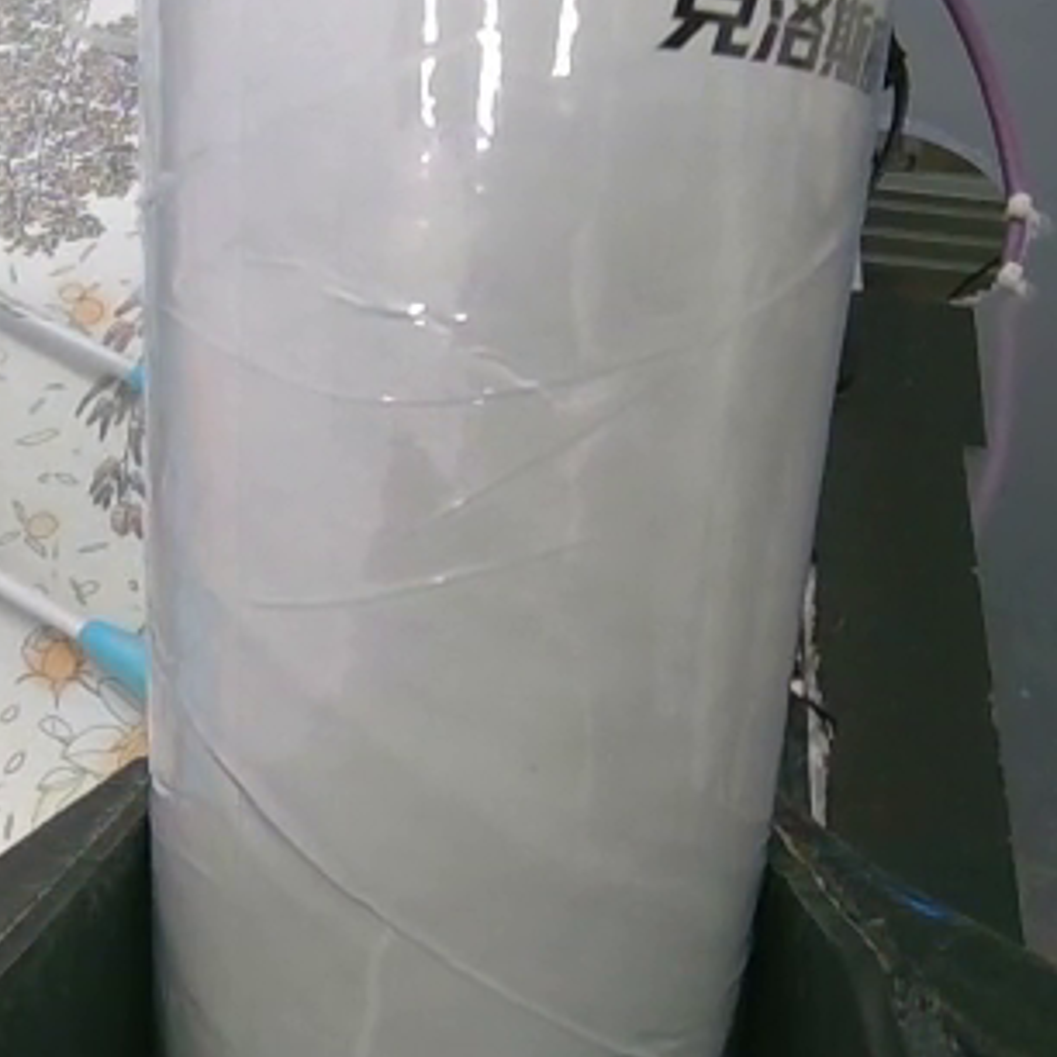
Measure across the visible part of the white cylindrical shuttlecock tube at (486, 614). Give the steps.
Physical size ≈ 4.9 cm
Endpoints: (153, 614), (796, 614)
Apparent size = 796 − 153 = 643 px
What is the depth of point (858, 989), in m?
0.087
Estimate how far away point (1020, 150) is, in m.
0.526
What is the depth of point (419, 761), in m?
0.093
